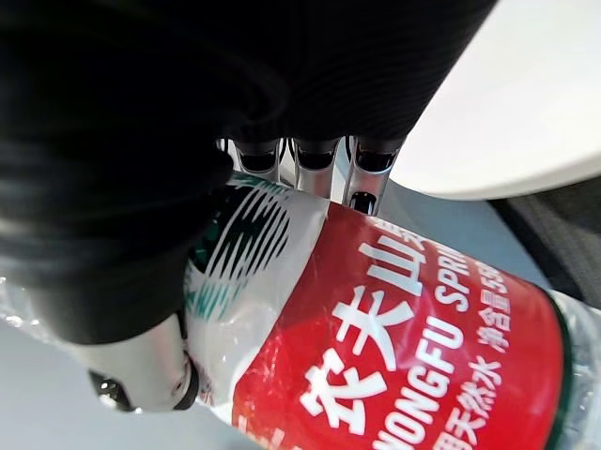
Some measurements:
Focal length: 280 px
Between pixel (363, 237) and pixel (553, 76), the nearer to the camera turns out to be pixel (363, 237).
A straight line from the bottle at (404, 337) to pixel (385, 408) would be 1.7 centimetres long.
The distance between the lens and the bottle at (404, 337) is 7.3 centimetres.
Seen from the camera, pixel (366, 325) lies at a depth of 7.4 centimetres.
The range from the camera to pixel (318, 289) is 8.0 centimetres.
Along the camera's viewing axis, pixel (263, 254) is 8.0 centimetres out.
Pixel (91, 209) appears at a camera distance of 4.5 centimetres.
